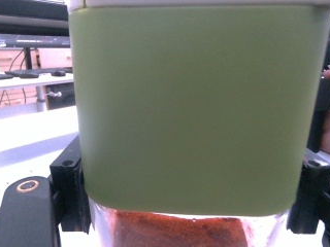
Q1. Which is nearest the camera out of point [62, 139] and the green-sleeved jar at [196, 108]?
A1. green-sleeved jar at [196, 108]

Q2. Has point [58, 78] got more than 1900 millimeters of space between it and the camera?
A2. No

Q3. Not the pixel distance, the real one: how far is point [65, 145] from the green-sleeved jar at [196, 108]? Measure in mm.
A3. 268

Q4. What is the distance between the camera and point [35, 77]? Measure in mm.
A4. 1229

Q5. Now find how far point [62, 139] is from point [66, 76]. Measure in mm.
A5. 1131

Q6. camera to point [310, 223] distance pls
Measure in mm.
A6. 73

